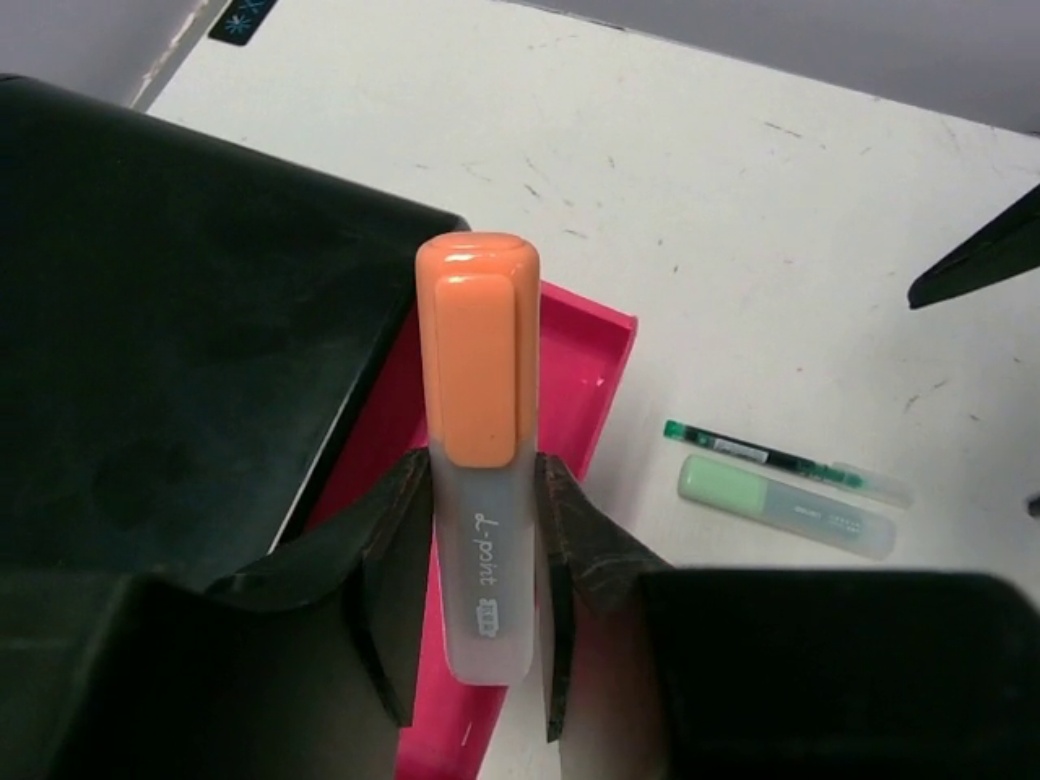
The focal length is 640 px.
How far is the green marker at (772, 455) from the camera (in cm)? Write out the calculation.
Real size ≈ 14.4 cm
Opposite edges: (667, 424), (911, 497)
Size in the image = sqrt((911 - 667)^2 + (497 - 424)^2) = 255 px
Distance = focal length * real size / size in the image = 640 * 14.4 / 255 = 36.1 cm
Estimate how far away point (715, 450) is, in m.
0.371
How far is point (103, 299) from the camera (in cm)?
19.9
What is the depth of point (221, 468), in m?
0.180
